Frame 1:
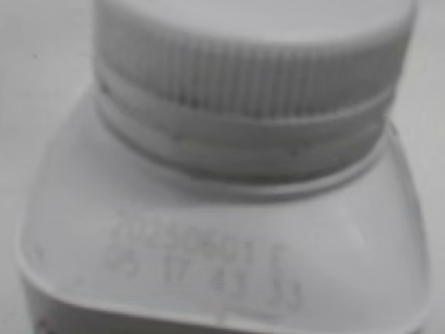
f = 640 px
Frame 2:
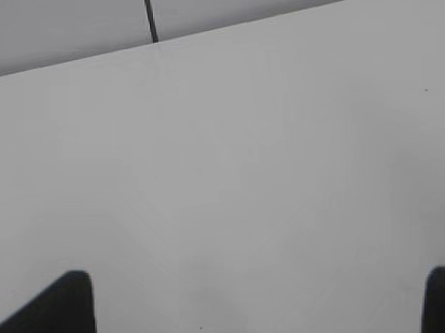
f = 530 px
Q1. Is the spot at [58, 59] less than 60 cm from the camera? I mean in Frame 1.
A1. yes

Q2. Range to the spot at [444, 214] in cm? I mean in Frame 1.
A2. about 22.1 cm

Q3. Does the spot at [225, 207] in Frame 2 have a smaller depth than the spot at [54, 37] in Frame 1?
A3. no

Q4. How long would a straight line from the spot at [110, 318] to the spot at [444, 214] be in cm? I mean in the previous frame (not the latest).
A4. about 17.2 cm

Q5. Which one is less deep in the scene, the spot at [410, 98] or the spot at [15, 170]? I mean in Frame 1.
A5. the spot at [15, 170]

